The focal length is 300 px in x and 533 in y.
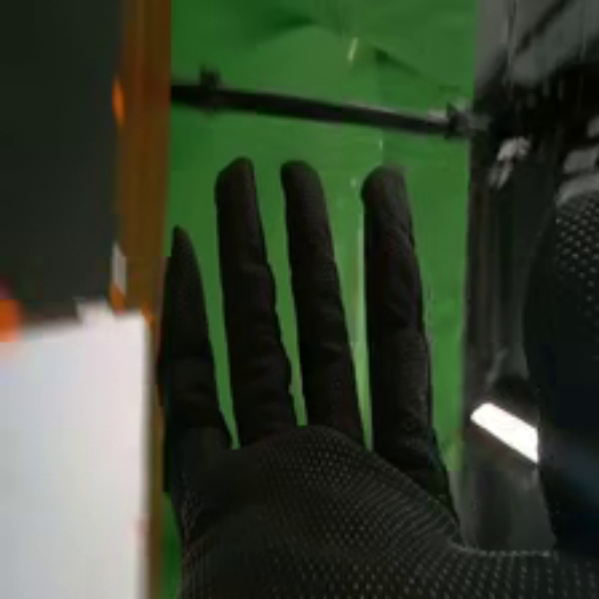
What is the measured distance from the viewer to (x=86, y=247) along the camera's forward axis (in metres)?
0.255

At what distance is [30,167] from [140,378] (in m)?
0.174

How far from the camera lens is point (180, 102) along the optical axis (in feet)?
1.466

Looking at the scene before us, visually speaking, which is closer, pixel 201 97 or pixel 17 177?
pixel 17 177

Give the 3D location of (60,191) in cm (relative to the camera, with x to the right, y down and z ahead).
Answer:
(-18.4, -4.5, 22.7)

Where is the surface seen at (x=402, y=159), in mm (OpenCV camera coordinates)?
(453, -353, 1367)

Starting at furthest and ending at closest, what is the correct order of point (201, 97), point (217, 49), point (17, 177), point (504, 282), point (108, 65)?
point (504, 282), point (217, 49), point (201, 97), point (108, 65), point (17, 177)

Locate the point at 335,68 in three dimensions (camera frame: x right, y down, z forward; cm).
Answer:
(14.1, -55.0, 128.5)

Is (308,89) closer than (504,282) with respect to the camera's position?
Yes

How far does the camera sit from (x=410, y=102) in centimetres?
131.0

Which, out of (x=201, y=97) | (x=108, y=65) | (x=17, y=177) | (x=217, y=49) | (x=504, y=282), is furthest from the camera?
(x=504, y=282)

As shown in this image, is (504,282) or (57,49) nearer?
(57,49)

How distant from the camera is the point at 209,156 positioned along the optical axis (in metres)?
1.246

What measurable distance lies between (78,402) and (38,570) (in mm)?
69

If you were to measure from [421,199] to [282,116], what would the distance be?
1.068 metres

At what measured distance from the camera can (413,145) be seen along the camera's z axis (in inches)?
53.87

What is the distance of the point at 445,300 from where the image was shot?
52.40 inches

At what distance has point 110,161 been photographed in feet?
0.943

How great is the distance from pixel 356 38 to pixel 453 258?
0.690m

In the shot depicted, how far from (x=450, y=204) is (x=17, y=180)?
1461 mm

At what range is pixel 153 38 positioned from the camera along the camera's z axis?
14.96 inches

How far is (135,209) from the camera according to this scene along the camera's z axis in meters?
0.330

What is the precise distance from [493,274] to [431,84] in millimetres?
1065
